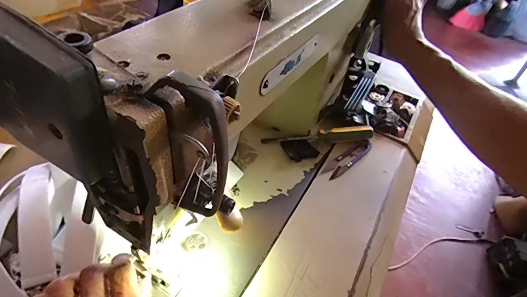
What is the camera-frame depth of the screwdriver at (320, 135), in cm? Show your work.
Opposite edges: (260, 142), (373, 132)
Real size parallel to the image plane ≈ 16.8 cm
Size in the image = √((373 − 260)² + (142 − 132)²) = 113 px
Focal length ≈ 310 px
Distance from the camera = focal length × real size ÷ size in the image = 310 × 16.8 ÷ 113 = 46.1 cm
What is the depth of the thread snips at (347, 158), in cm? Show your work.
Opposite edges: (329, 179), (371, 143)
Real size parallel to the image plane ≈ 8.0 cm
Size in the image = √((371 − 329)² + (179 − 143)²) = 55 px
Distance from the camera = focal length × real size ÷ size in the image = 310 × 8.0 ÷ 55 = 45.1 cm
